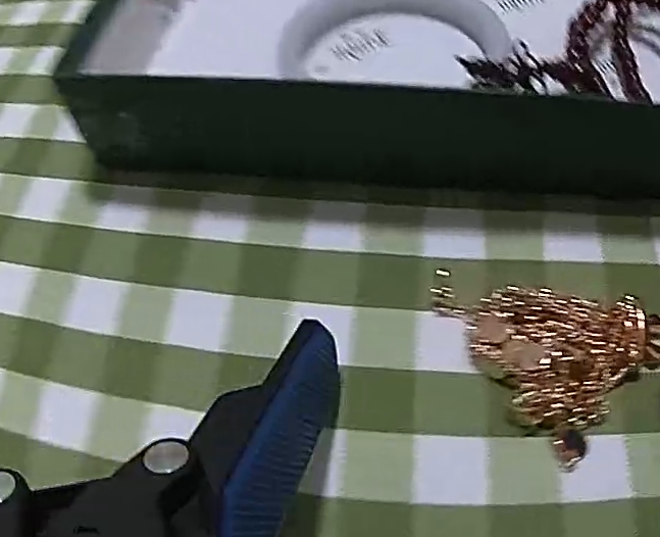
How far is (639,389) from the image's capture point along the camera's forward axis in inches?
4.86

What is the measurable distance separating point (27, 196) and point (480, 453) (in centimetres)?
14.2

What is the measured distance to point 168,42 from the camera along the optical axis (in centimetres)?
19.8

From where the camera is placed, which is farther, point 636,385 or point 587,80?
point 587,80

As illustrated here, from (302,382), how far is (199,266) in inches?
2.24

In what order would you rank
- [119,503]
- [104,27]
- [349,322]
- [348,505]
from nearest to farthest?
[119,503]
[348,505]
[349,322]
[104,27]

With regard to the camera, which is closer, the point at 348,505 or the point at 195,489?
the point at 195,489

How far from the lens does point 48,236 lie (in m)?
0.16

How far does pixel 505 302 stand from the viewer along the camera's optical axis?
0.433 ft

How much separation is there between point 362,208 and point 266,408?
7.3cm

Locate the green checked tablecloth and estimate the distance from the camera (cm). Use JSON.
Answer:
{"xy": [1, 291], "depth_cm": 15.6}

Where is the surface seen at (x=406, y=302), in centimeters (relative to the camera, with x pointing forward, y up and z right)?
(14.2, -0.8, 1.7)

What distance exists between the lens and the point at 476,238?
149 millimetres

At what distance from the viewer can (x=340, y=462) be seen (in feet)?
0.41

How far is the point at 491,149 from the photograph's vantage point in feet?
0.46

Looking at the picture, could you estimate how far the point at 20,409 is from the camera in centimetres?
13.8

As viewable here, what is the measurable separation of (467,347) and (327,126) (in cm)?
5.9

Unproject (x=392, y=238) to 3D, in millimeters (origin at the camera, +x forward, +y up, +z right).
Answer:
(152, 7, 15)
